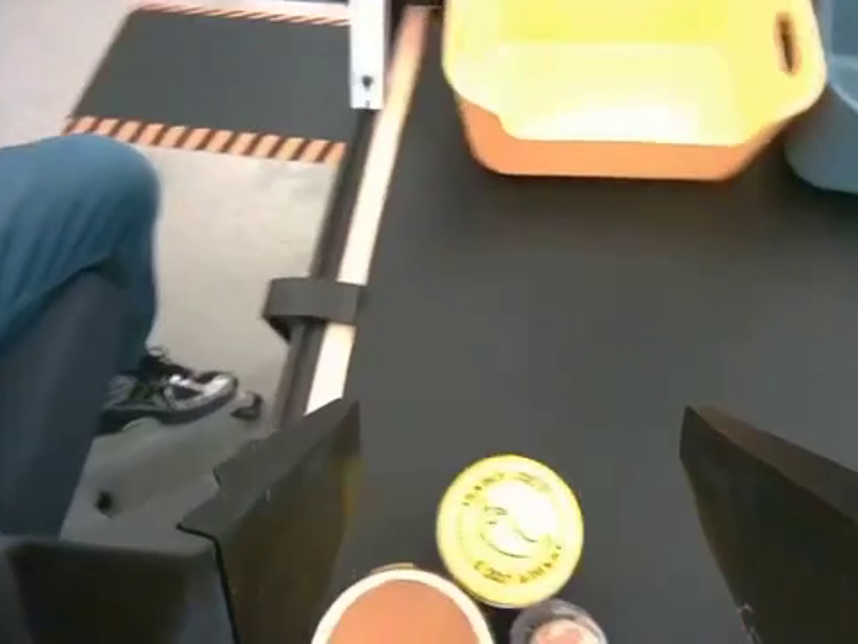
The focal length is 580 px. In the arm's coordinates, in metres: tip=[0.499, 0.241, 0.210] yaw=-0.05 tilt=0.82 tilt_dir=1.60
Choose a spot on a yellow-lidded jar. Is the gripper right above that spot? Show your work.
Yellow-lidded jar: pixel (510, 525)
Going straight down, the gripper lands at: (528, 504)
Gap right in the picture ≈ -0.007 m
Gap up in the picture ≈ -0.007 m
Picture right, in the arm's axes = (cos(yaw), sin(yaw)) = (cos(-0.05), sin(-0.05)) = (0.999, -0.050)
Picture up, in the arm's axes = (-sin(yaw), cos(yaw)) = (0.050, 0.999)
Move = gap right × picture right + gap up × picture up = -0.007 × (0.999, -0.050) + (-0.007) × (0.050, 0.999) = (-0.007, -0.007) m
New position = tip + move = (0.499, 0.241) + (-0.007, -0.007) = (0.492, 0.234) m
Length of the move = √((-0.007)² + (-0.007)²) = 0.010 m
Lined up (within 0.02 m)? 0.010 < 0.02, so yes
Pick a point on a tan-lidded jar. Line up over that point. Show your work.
Tan-lidded jar: pixel (408, 614)
Going straight down, the gripper lands at: (528, 504)
Gap right in the picture ≈ -0.040 m
Gap up in the picture ≈ -0.034 m
Picture right, in the arm's axes = (cos(yaw), sin(yaw)) = (cos(-0.05), sin(-0.05)) = (0.999, -0.050)
Picture up, in the arm's axes = (-sin(yaw), cos(yaw)) = (0.050, 0.999)
Move = gap right × picture right + gap up × picture up = -0.040 × (0.999, -0.050) + (-0.034) × (0.050, 0.999) = (-0.042, -0.032) m
New position = tip + move = (0.499, 0.241) + (-0.042, -0.032) = (0.457, 0.209) m
Length of the move = √((-0.042)² + (-0.032)²) = 0.053 m
Lined up already (within 0.02 m)? 0.053 ≥ 0.02, so no
